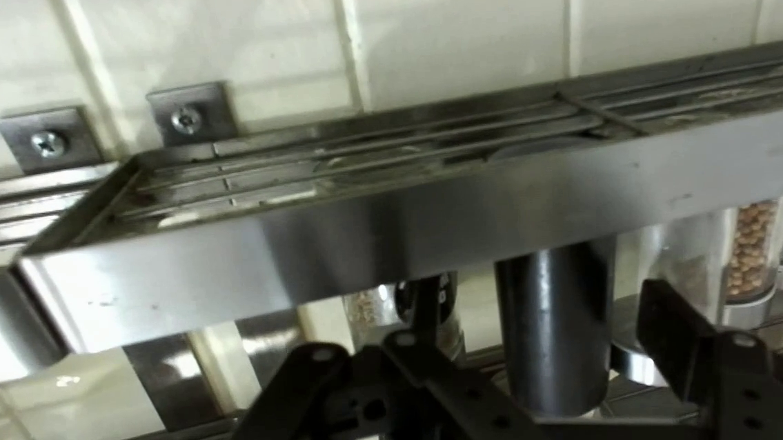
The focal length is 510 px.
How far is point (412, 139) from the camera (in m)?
0.174
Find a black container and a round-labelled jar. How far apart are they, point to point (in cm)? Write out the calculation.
Black container: at (555, 332), depth ~ 15.7 cm
Round-labelled jar: at (372, 317), depth ~ 17.1 cm
Difference across the image ~ 5.9 cm
Depth difference = 17.1 - 15.7 = 1.4 cm
Straight-line distance = sqrt(difference across the image**2 + depth difference**2) = sqrt(5.9**2 + 1.4**2) = 6.1 cm
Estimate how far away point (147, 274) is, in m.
0.108
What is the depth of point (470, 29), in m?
0.181
